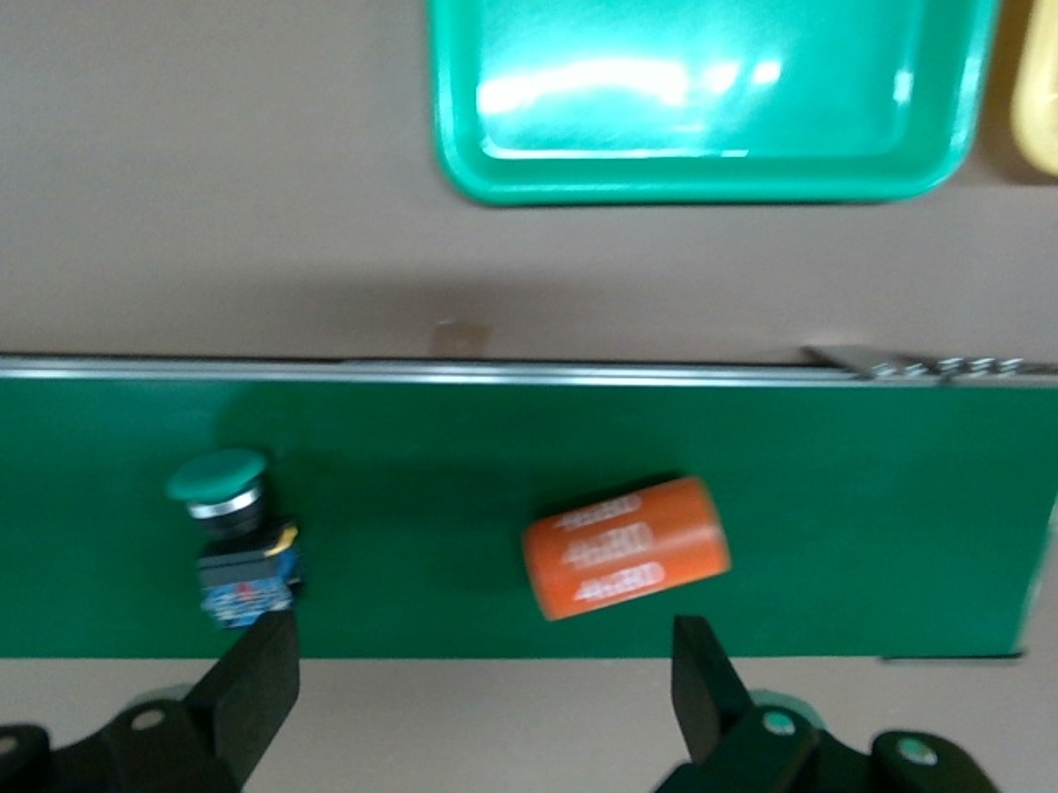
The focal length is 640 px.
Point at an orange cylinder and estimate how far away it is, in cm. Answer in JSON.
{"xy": [627, 547], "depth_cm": 28.0}
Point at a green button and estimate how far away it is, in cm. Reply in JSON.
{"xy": [232, 527], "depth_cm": 28.5}
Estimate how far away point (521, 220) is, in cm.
32.8
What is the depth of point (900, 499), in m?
0.31
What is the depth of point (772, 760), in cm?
9.6
